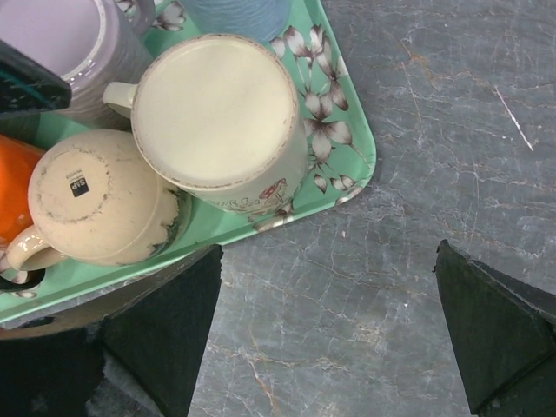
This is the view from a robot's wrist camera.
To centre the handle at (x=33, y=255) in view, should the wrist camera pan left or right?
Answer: left
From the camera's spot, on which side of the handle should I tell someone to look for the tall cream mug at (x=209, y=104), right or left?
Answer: right
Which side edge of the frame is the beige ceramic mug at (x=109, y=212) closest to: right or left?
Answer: left
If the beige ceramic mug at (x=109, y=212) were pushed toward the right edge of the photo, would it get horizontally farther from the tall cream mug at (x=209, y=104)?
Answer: no
